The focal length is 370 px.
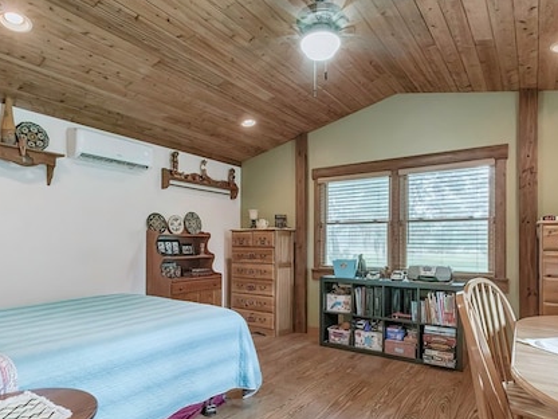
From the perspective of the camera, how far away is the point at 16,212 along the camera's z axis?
3.11 m

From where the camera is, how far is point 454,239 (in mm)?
3862

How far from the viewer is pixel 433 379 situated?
3.08 m

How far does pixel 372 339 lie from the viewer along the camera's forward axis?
383 centimetres

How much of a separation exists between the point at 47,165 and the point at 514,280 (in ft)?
14.7

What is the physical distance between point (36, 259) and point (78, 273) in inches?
15.5

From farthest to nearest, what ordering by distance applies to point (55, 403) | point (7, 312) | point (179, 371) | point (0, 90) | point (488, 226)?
point (488, 226)
point (0, 90)
point (7, 312)
point (179, 371)
point (55, 403)

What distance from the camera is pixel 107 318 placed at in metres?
2.36

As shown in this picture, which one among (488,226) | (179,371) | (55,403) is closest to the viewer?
(55,403)

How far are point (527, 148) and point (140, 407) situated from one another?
381 cm

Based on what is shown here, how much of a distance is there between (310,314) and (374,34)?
322cm

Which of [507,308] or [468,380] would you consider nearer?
[507,308]

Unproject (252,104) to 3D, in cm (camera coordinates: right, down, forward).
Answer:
(-27, -107, 389)

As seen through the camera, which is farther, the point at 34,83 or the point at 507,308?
the point at 34,83

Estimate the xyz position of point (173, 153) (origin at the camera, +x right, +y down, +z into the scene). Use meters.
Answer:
(-1.27, -0.66, 4.47)

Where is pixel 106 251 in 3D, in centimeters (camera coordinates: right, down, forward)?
(-179, 45, 375)

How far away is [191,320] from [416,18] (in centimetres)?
250

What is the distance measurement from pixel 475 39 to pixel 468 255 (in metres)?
2.05

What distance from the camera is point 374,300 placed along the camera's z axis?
3889mm

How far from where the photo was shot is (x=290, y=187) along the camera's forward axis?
497cm

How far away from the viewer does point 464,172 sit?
386cm

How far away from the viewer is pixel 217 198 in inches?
200
